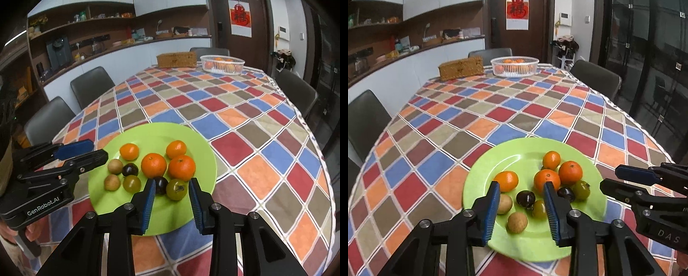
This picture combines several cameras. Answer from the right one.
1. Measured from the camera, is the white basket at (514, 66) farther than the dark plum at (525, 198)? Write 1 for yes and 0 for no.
1
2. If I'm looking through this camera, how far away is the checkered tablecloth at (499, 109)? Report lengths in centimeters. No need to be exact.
43 centimeters
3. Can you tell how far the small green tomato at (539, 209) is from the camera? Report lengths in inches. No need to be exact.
7 inches
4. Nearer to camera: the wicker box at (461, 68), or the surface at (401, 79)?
the wicker box at (461, 68)
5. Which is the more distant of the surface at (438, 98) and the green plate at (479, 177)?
the surface at (438, 98)
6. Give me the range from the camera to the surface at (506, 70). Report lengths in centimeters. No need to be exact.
72 centimeters
